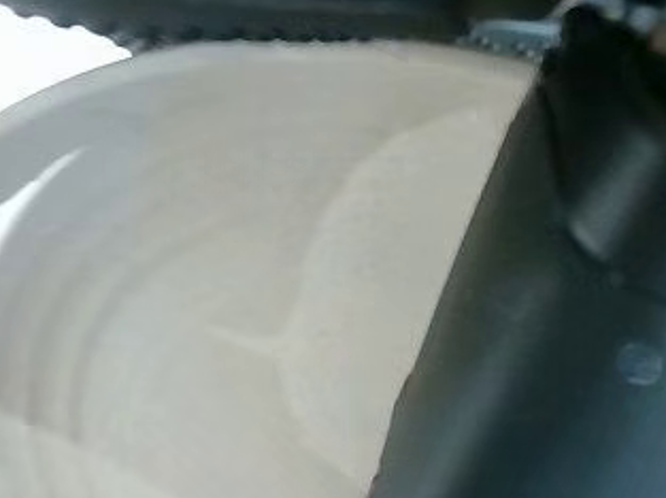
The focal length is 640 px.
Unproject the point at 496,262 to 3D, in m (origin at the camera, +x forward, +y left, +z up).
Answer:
(0.057, -0.015, -0.001)

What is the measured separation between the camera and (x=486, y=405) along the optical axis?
2.27 inches

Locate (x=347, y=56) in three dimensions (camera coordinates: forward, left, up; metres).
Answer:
(0.082, -0.002, 0.024)

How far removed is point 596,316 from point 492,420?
1.4 centimetres

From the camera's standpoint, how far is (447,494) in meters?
0.062

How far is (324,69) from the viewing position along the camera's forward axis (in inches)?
3.52

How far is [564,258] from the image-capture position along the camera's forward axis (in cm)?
5.1

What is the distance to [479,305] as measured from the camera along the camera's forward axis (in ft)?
0.191

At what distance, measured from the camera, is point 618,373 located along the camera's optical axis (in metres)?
0.051

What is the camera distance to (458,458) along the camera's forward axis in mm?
61

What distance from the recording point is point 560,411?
5.4 cm

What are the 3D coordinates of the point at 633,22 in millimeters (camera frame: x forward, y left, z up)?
(51, -25, 19)

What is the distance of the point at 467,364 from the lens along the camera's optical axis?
0.059m
